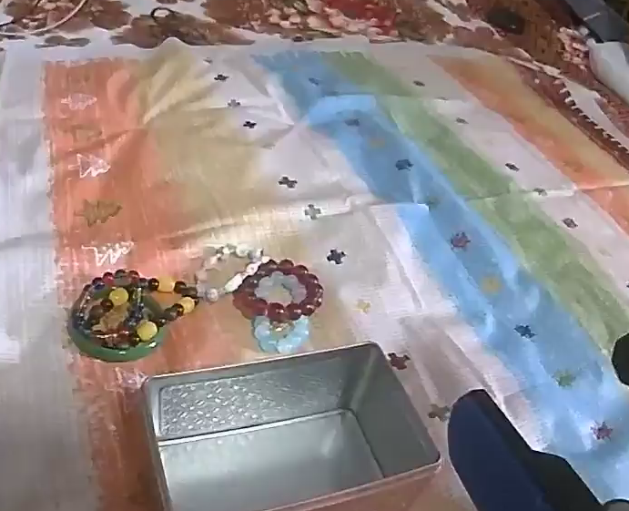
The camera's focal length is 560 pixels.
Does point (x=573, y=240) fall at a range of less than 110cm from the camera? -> Yes
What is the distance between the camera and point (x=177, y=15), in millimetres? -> 865mm
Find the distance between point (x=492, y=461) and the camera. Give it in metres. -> 0.098m
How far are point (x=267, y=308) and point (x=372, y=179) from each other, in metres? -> 0.226m
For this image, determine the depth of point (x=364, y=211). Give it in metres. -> 0.543m
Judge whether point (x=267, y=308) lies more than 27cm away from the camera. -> Yes
